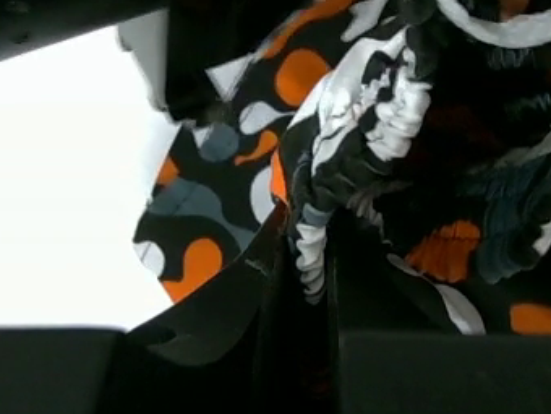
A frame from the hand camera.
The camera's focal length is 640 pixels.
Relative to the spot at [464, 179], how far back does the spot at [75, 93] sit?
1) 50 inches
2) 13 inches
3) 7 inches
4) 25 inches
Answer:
3
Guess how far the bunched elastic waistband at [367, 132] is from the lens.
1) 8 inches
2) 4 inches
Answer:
2
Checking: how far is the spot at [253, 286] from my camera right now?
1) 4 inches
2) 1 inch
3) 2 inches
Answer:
1
